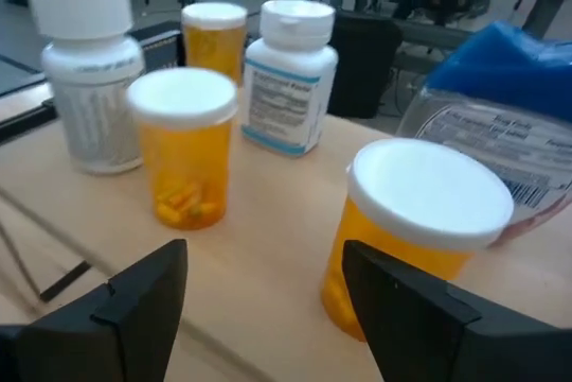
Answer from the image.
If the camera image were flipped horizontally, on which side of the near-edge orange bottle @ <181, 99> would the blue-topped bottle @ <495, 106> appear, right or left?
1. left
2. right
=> 1.
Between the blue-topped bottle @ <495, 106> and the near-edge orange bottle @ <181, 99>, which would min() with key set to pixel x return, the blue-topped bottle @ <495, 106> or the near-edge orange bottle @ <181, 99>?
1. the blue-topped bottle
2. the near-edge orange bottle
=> 2.
